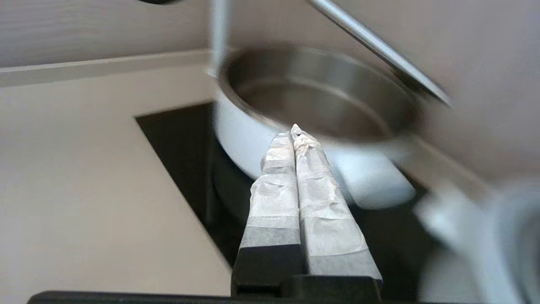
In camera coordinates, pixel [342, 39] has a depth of 24.4 in.
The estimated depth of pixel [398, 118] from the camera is 18.4 in.
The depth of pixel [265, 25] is 30.2 in.
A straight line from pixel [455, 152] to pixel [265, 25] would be 22.7 in long.
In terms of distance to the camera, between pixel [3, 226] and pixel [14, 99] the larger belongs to pixel [14, 99].
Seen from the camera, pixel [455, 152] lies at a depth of 19.3 in.
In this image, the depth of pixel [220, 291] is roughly 10.5 in.
